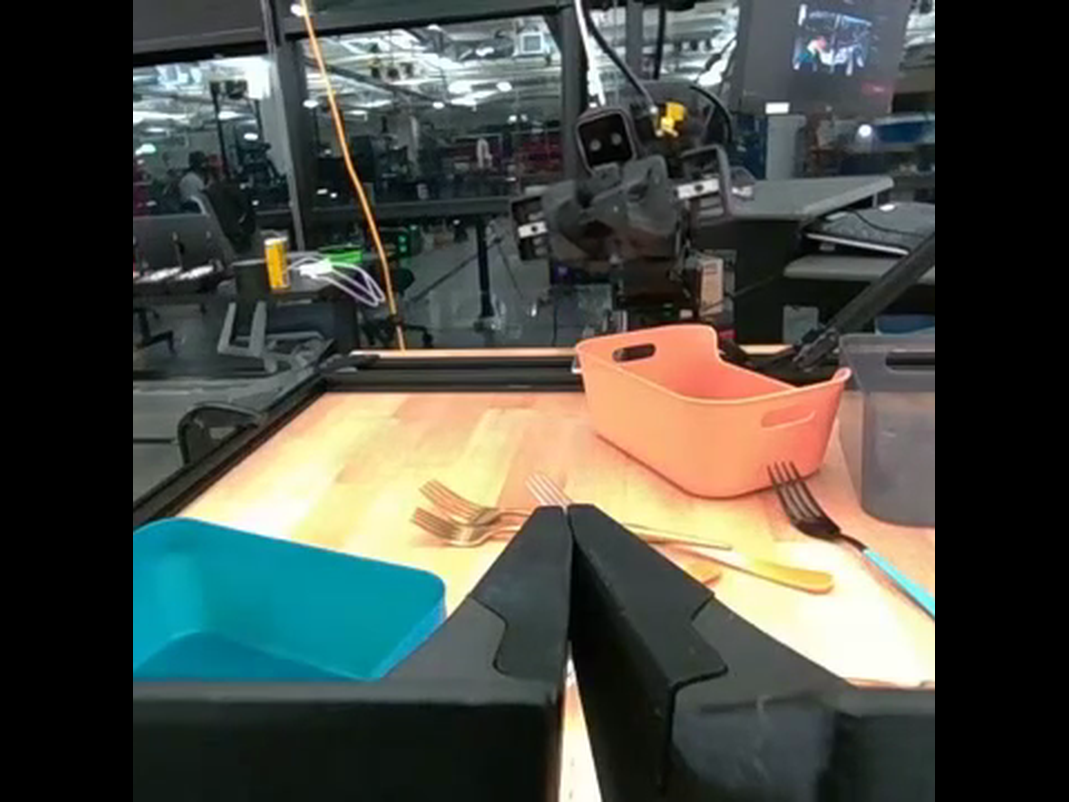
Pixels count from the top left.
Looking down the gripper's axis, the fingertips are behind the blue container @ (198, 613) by 24.0 centimetres.
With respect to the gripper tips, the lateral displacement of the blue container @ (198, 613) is 17.6 centimetres to the left.
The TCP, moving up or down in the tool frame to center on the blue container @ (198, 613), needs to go 18.9 centimetres down.
